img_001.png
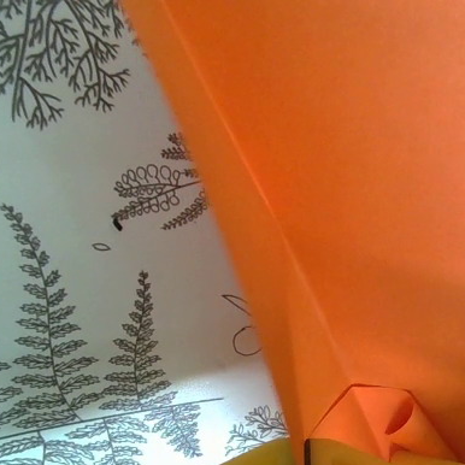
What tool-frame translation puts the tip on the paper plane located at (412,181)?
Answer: right: 2.2 cm, up: 5.0 cm, forward: 2.9 cm
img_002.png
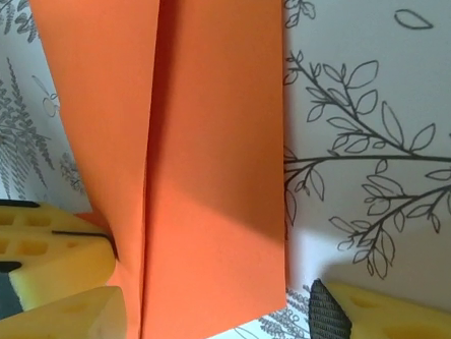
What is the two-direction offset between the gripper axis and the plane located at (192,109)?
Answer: left: 0.7 cm, up: 3.9 cm
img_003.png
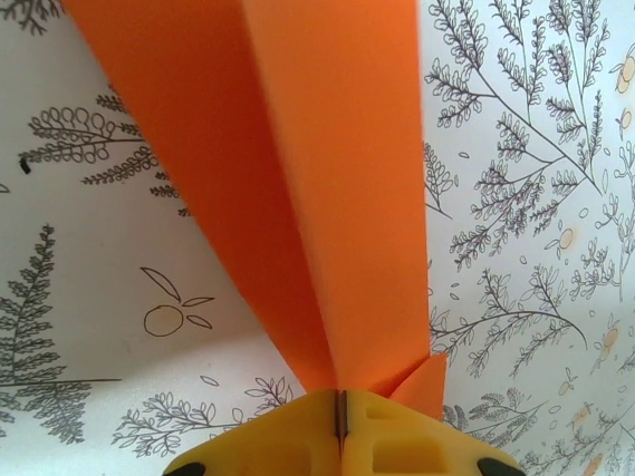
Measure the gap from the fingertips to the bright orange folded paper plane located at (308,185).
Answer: 5.0 cm
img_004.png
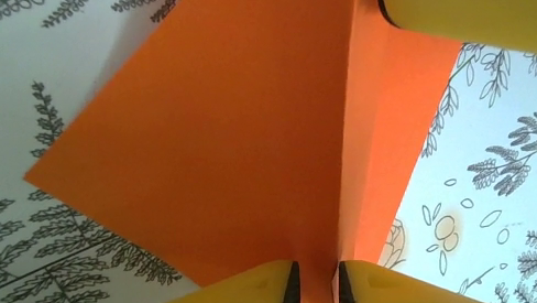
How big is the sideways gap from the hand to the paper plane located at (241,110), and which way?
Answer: left: 1.6 cm
